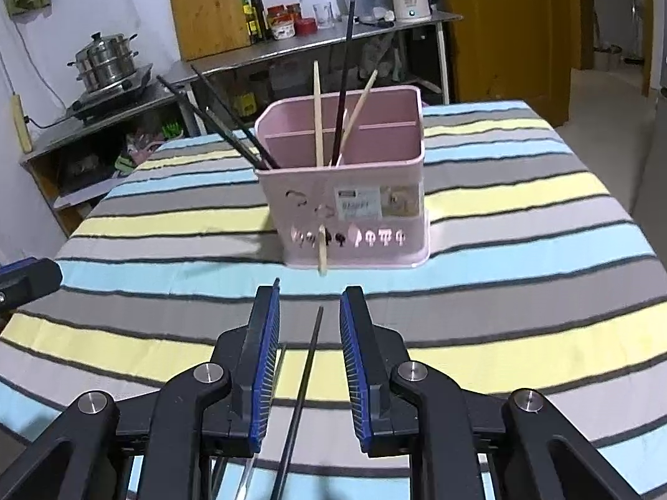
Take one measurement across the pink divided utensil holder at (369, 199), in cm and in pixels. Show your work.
Physical span ≈ 13.9 cm
Edges: (260, 184), (422, 175)
Apparent span = √((422 − 260)² + (184 − 175)²) = 162 px
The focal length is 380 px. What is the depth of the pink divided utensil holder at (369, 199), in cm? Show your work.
Depth = focal length × physical span / apparent span = 380 × 13.9 / 162 = 32.6 cm
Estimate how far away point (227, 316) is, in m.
0.341
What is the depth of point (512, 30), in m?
1.513
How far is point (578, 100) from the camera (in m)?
2.103
